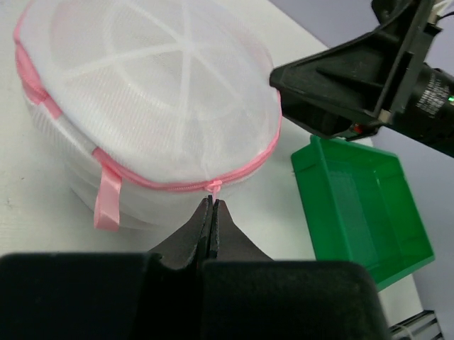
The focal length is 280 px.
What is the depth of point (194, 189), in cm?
15.9
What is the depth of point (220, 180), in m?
0.166
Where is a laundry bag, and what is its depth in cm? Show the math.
Position in the image: (153, 99)
Opposite edges: (31, 115), (281, 115)
Apparent size = 281 - 31 = 250 px
True size: about 15.4 cm
Depth = focal length * true size / apparent size = 280 * 15.4 / 250 = 17.2 cm
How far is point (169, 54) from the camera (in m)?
0.174
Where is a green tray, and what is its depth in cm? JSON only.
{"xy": [364, 222], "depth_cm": 57.3}
